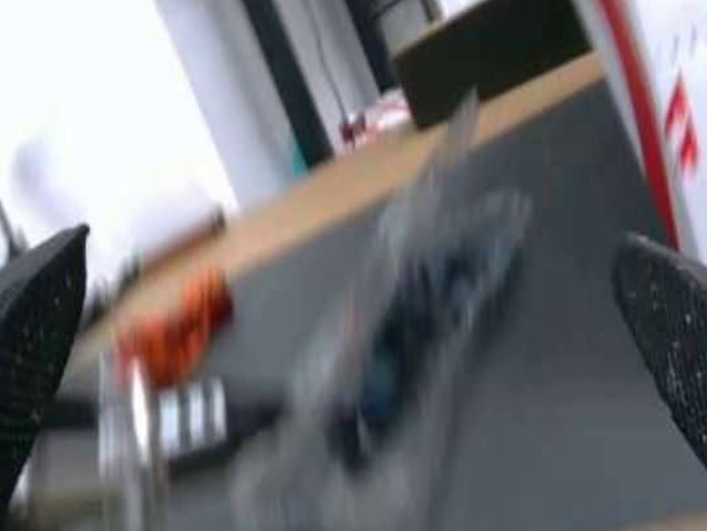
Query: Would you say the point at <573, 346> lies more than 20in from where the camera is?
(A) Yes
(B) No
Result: (B)
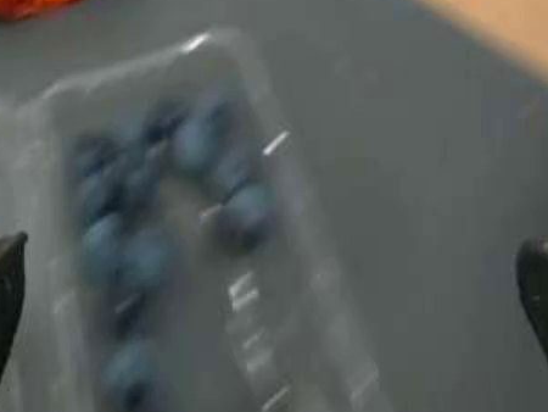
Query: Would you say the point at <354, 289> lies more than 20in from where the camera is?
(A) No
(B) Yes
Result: (A)
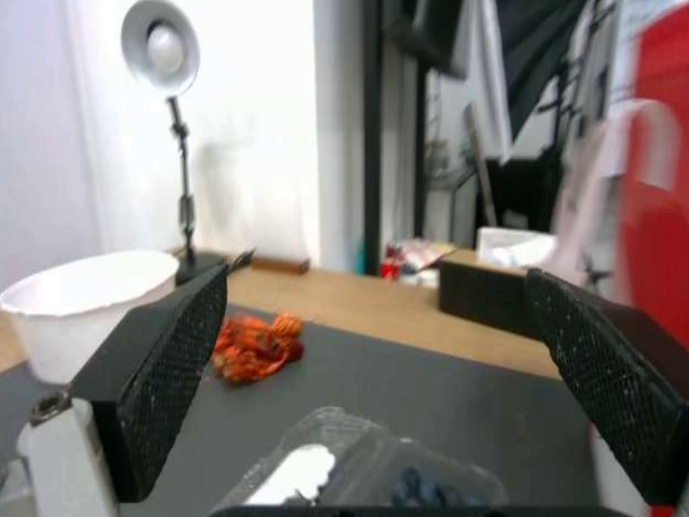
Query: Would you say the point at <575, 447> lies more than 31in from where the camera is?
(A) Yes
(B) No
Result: (B)
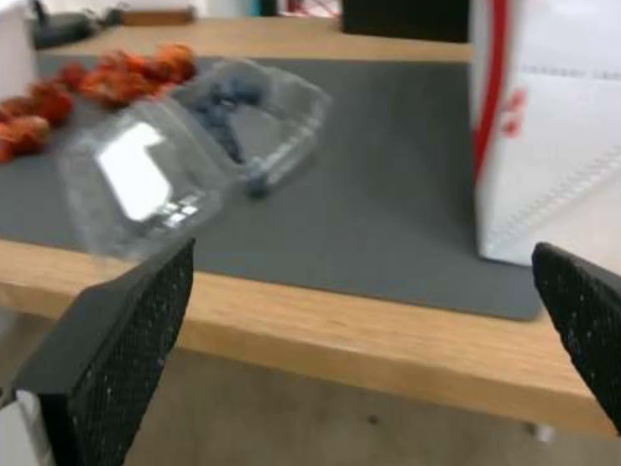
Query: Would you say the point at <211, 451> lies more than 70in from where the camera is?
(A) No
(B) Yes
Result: (A)
